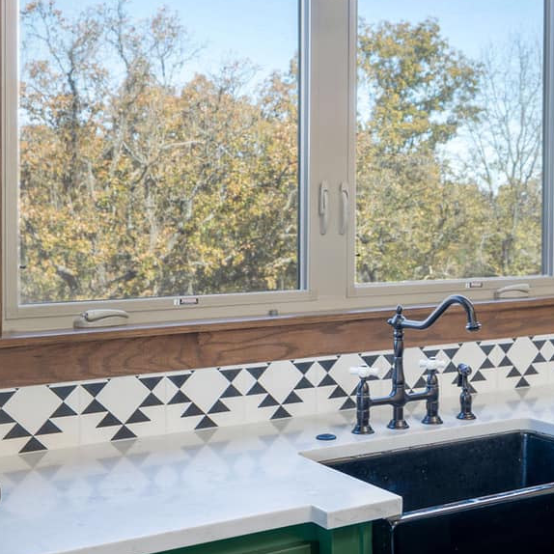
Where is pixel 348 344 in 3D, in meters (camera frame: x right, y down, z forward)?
(0.19, 0.17, 2.34)

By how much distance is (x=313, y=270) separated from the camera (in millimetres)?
2362

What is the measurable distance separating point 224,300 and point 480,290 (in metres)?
0.82

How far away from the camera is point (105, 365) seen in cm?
203

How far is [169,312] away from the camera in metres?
2.19

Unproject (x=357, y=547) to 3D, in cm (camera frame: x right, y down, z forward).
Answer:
(14, 46, 158)

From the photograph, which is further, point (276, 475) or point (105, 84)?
point (105, 84)

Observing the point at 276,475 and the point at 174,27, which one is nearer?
the point at 276,475

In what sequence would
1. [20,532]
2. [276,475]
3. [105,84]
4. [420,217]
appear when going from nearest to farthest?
[20,532] < [276,475] < [105,84] < [420,217]

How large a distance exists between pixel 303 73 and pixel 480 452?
1.05m

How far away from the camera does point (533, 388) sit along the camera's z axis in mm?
2630

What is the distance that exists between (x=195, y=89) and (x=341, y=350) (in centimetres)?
75

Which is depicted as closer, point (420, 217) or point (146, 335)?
point (146, 335)

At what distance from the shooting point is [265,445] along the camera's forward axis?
2.02m

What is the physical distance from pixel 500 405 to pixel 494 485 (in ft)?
0.82

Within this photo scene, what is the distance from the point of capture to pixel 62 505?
161cm

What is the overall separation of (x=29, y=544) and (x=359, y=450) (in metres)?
0.84

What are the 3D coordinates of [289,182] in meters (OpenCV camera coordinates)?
(0.03, -0.25, 2.36)

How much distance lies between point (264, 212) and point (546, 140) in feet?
3.32

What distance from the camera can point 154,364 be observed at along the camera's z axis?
209cm

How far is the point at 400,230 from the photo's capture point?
253 cm

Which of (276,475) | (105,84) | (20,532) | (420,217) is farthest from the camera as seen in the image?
(420,217)

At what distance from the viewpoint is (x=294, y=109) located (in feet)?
7.71
